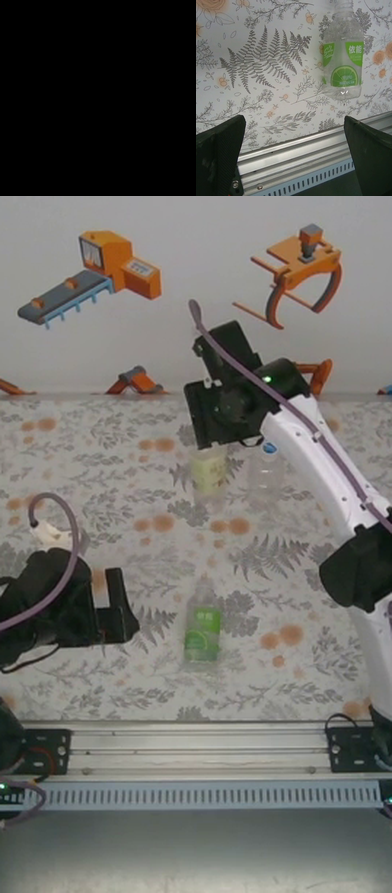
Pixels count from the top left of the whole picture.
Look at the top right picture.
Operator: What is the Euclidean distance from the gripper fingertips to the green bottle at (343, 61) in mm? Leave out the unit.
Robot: 153
